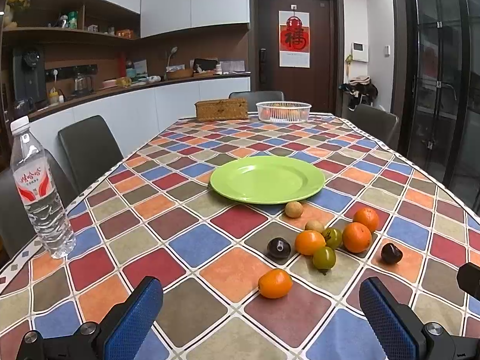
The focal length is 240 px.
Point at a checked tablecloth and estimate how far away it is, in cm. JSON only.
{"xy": [202, 335], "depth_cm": 20.0}
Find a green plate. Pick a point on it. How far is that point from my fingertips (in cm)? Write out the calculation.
Where the fingertips would meet: at (260, 272), depth ≈ 13.1 cm
Green plate: at (268, 181), depth ≈ 47.4 cm
Ahead = object depth - fingertip depth = 47.4 - 13.1 = 34.3 cm
Right of the fingertips ≈ 1.4 cm
Down from the fingertips ≈ -9.1 cm
Straight-line distance = sqrt(ahead^2 + right^2 + down^2) = sqrt(34.3^2 + 1.4^2 + (-9.1)^2) = 35.5 cm
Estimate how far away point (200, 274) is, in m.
0.271
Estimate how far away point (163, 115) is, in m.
2.019
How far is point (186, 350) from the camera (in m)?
0.185
